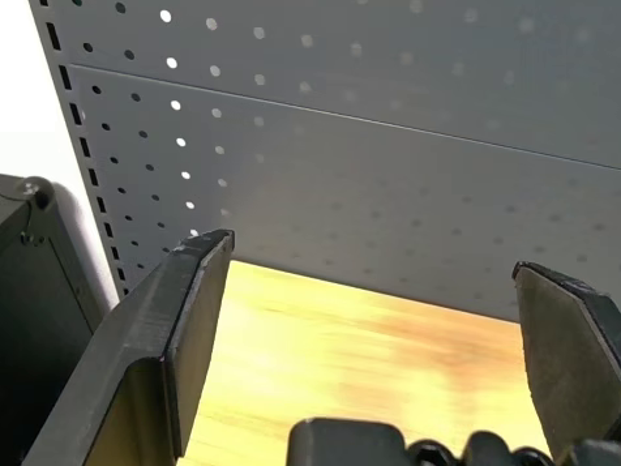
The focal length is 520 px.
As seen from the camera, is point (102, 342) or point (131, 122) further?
point (131, 122)

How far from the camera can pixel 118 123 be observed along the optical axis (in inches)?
11.74

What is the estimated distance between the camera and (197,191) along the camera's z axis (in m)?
0.316

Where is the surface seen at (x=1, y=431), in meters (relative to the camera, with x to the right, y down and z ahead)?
(-0.298, 0.192, 0.514)

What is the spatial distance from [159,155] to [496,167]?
18.8 centimetres

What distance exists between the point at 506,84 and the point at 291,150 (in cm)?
11.4

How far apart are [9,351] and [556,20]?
53.4cm

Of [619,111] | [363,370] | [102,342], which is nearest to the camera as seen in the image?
[102,342]

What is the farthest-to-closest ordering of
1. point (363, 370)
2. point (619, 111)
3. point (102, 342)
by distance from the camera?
1. point (363, 370)
2. point (619, 111)
3. point (102, 342)

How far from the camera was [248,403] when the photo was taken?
27.5cm

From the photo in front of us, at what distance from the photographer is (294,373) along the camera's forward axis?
287mm

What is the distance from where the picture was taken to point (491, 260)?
0.957 feet

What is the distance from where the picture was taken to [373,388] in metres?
0.279

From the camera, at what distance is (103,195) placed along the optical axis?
1.118 feet

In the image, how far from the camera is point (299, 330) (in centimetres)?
30.9

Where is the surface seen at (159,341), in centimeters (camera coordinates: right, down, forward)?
(-2.4, 1.7, 8.4)

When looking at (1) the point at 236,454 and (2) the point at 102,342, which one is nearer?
(2) the point at 102,342

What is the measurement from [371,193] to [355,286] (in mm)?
76

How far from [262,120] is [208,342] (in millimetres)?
182

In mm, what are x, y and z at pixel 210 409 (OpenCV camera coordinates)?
(-52, 93, 274)

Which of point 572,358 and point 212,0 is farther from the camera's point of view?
point 212,0

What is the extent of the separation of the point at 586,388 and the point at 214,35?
22.1 cm

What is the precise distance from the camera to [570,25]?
0.202 meters
